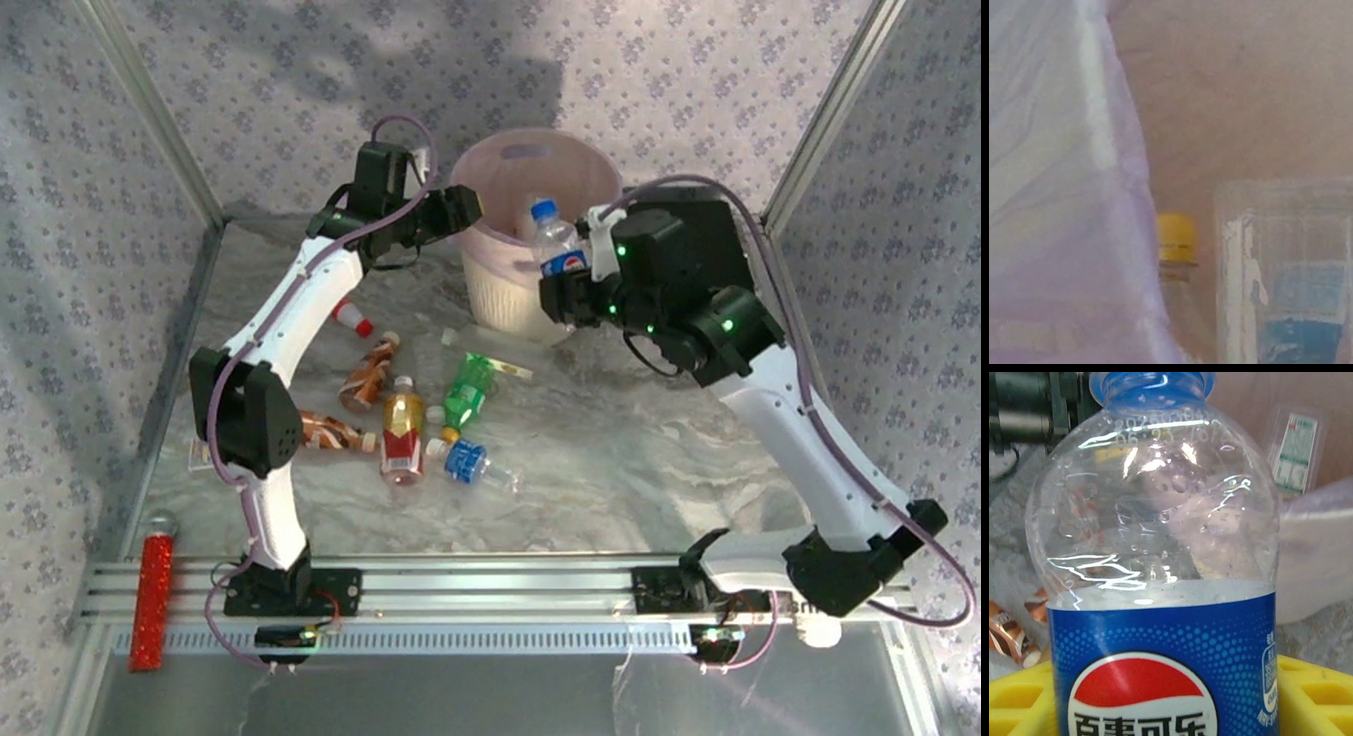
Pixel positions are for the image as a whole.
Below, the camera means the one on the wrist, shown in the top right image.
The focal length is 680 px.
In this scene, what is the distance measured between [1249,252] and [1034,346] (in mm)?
126

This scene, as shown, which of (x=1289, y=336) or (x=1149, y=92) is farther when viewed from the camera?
(x=1149, y=92)

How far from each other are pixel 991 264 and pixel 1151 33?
20.4cm

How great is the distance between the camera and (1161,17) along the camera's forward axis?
0.27 m

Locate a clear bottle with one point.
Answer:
(1325, 358)

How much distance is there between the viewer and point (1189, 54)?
0.932ft

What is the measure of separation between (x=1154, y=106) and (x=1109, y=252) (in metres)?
0.24

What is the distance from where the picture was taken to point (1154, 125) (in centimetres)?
31.0

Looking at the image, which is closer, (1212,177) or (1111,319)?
(1111,319)

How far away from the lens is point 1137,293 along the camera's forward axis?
6.9 cm

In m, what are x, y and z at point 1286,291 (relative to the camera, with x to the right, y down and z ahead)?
(0.032, 0.031, 0.186)

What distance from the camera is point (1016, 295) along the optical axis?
0.08m

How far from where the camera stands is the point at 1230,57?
11.31 inches

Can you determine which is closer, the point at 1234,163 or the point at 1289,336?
the point at 1289,336

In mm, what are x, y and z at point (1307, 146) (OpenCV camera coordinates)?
(61, -16, 308)

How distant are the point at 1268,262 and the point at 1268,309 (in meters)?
0.01

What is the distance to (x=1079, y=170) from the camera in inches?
2.87

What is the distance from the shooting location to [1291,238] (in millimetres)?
188
